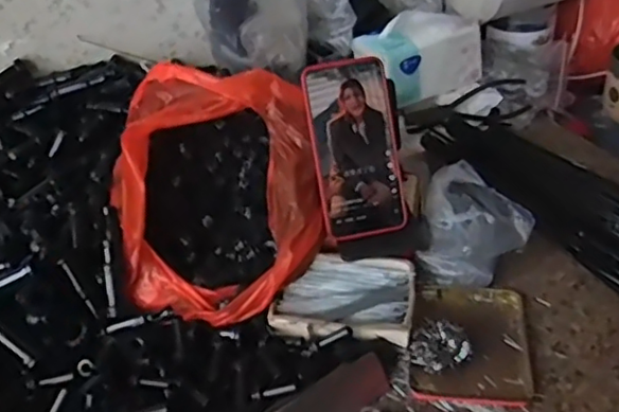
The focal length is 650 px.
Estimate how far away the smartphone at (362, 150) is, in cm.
60.2
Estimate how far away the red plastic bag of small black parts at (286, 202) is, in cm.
62.8
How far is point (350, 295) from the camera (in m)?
0.587
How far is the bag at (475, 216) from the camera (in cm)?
64.3
